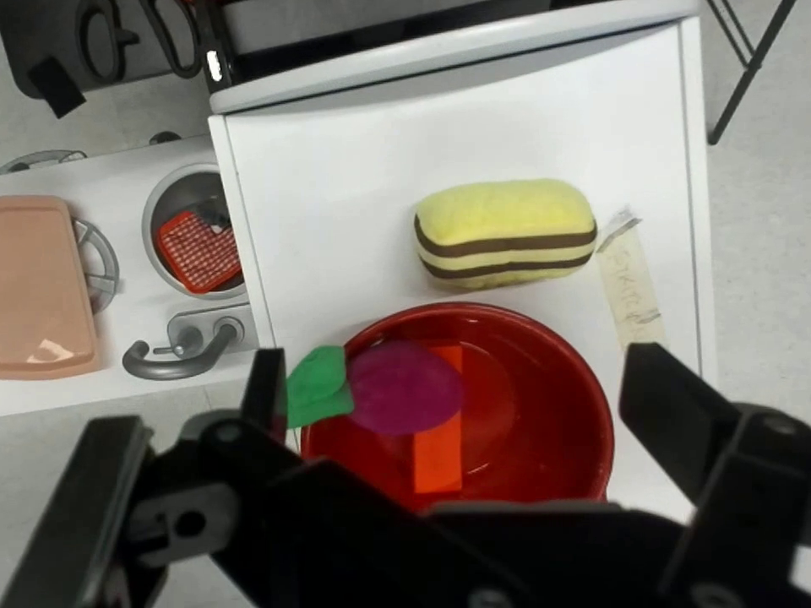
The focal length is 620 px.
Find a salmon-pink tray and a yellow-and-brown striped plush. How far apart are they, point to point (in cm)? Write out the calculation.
Salmon-pink tray: at (24, 286), depth: about 74.1 cm
Yellow-and-brown striped plush: at (507, 228), depth: about 29.0 cm
Gap across the image: about 46.0 cm
Depth gap = 74.1 - 29.0 = 45.1 cm
Total distance = sqrt(gap across the image^2 + depth gap^2) = sqrt(46.0^2 + 45.1^2) = 64.4 cm
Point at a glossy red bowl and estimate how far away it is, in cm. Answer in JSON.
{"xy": [552, 409], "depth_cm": 33.5}
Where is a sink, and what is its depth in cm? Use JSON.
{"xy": [174, 198], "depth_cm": 74.0}
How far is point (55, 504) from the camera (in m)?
0.095
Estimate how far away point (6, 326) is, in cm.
75.5
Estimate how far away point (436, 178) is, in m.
0.334
